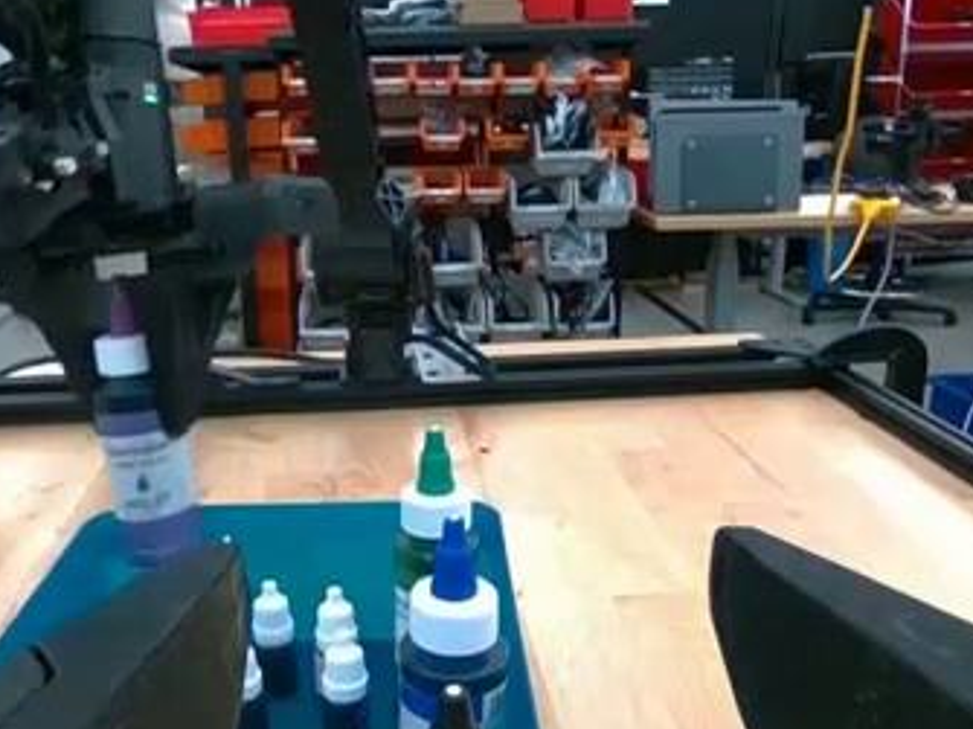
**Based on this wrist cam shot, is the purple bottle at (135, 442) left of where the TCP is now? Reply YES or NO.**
YES

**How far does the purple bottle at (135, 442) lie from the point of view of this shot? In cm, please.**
37.9 cm

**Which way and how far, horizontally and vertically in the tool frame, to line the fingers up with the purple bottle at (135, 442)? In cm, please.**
left 11.5 cm / down 9.3 cm

